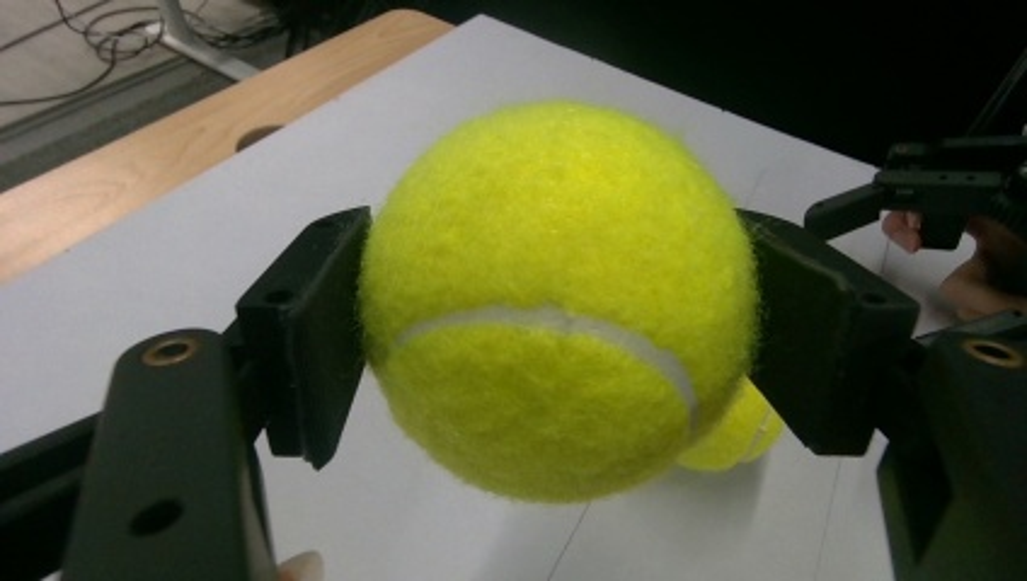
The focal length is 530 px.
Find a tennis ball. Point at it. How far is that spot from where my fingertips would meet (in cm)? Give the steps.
Where the fingertips would meet: at (536, 268), depth ~ 10.8 cm
Tennis ball: at (558, 272), depth ~ 7.2 cm
Ahead = object depth - fingertip depth = 7.2 - 10.8 = -3.6 cm
Right of the fingertips ~ 0.1 cm
Down from the fingertips ~ 0.2 cm
Straight-line distance = sqrt(ahead**2 + right**2 + down**2) = sqrt((-3.6)**2 + 0.1**2 + 0.2**2) = 3.6 cm
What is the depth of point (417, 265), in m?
0.080
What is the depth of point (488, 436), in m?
0.080
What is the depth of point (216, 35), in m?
1.774
